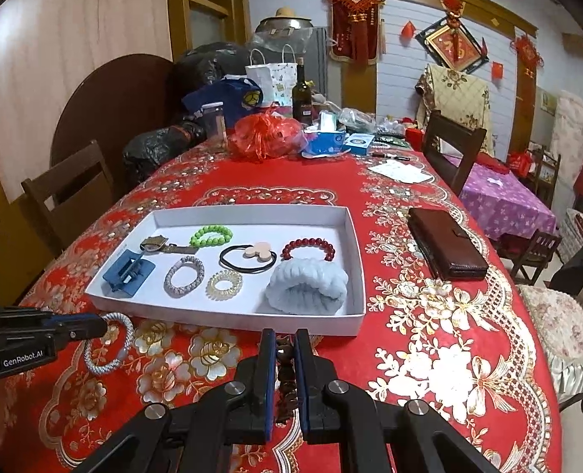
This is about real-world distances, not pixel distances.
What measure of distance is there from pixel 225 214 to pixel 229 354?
244mm

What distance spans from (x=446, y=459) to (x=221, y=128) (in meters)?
0.927

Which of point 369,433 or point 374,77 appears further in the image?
point 374,77

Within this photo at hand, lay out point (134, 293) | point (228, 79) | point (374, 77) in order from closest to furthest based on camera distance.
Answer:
point (134, 293), point (228, 79), point (374, 77)

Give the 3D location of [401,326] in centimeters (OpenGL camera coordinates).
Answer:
(11.7, -9.0, -24.1)

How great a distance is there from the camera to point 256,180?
582 millimetres

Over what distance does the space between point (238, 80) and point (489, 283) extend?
91.6 centimetres

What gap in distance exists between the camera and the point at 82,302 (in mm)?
275

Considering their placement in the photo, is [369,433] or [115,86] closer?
[369,433]

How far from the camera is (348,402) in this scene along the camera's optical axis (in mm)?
62

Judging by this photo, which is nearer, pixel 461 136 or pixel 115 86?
pixel 461 136

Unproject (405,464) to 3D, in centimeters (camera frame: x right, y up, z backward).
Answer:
(3.2, -5.9, -4.3)

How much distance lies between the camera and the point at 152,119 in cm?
116.7

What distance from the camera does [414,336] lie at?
0.229 meters

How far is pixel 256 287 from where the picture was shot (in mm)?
294

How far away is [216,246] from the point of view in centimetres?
36.4

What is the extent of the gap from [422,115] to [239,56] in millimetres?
2015

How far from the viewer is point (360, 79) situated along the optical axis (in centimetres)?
225.4

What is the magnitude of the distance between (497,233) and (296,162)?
1.703m

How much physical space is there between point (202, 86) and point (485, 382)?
1.438 m

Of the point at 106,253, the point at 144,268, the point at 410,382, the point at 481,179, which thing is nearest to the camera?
the point at 410,382

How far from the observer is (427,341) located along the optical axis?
0.727 ft

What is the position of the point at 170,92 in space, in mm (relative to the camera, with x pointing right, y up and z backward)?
(-701, 895, -1254)
